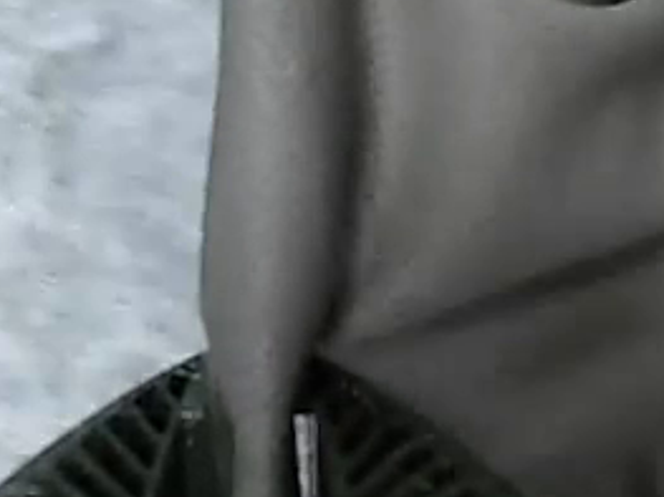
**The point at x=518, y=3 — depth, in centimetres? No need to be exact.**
14 centimetres.

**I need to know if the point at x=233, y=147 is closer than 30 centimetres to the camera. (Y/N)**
Y.

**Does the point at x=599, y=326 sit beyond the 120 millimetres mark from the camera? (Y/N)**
Y.

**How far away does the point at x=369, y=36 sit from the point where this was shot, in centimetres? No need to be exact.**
14 centimetres.

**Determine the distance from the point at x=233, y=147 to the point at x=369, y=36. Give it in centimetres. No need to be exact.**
2 centimetres.

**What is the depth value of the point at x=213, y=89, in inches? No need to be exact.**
6 inches.

